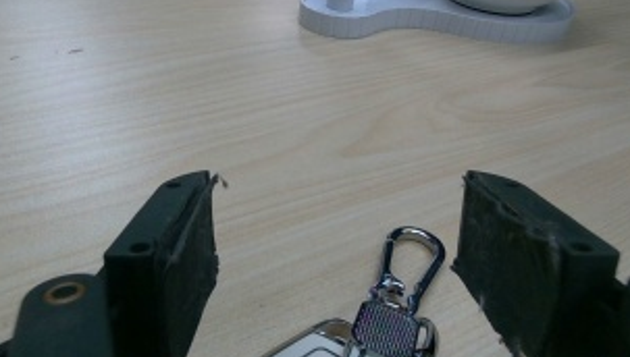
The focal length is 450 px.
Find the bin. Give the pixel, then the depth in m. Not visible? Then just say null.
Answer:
null
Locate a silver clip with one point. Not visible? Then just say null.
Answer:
column 381, row 335
